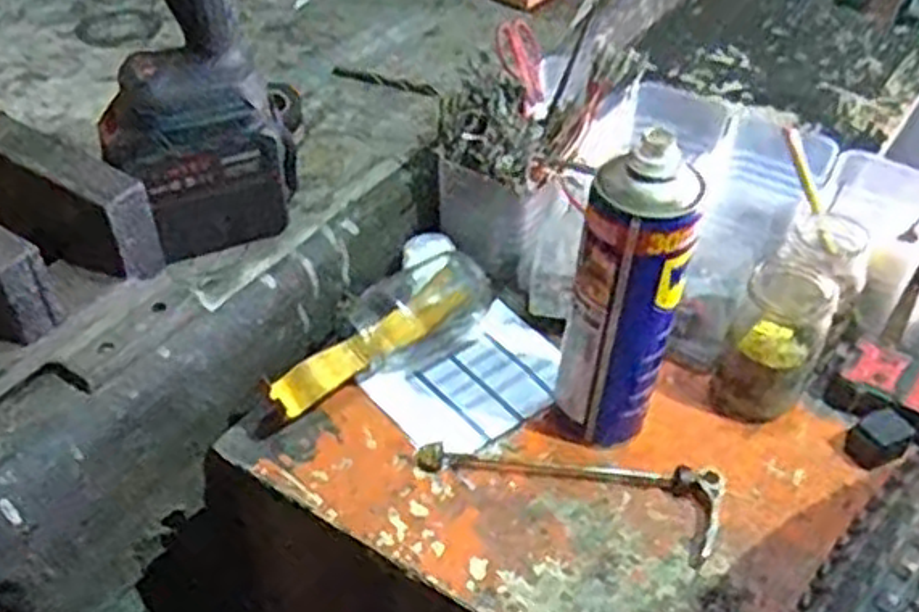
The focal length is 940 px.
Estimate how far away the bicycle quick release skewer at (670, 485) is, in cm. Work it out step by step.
Endpoints: (421, 448), (713, 550)
Real size: about 20.3 cm
Size in pixels = sqrt((713 - 421)^2 + (550 - 448)^2) = 309 px
Distance = focal length * real size / size in pixels = 940 * 20.3 / 309 = 61.8 cm
